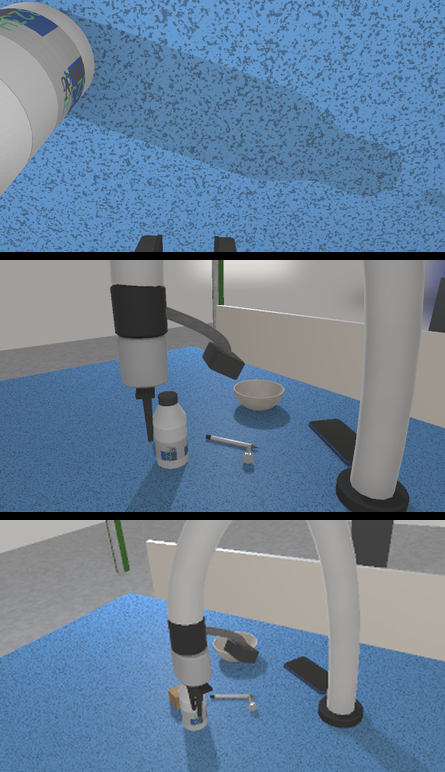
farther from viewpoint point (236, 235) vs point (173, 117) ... Point (236, 235)
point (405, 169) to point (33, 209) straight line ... 22.4 cm
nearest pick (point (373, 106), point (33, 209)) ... Point (373, 106)
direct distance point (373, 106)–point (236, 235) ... 11.5 cm
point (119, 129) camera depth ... 20.7 cm
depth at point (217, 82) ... 19.4 cm
